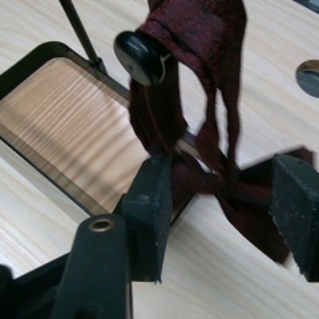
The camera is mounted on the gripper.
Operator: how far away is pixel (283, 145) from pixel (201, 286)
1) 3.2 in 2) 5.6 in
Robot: 2
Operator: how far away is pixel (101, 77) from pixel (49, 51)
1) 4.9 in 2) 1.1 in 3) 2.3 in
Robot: 3
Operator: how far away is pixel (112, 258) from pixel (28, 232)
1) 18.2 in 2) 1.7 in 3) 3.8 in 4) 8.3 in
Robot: 4
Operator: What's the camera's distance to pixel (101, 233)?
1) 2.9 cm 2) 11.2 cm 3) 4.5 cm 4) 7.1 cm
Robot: 4
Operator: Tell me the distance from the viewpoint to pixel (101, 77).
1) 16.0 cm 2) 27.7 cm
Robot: 2
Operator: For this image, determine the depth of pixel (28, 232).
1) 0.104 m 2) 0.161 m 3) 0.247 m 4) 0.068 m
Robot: 3
